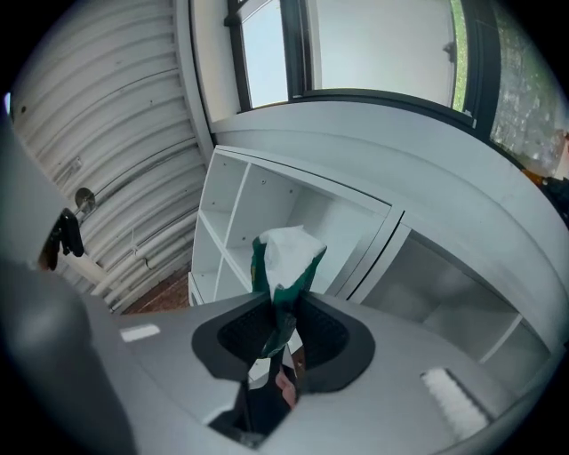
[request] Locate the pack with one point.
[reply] (285, 260)
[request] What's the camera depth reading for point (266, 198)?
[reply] around 15.4 inches
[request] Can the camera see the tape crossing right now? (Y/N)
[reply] N
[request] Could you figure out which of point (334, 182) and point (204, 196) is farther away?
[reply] point (204, 196)
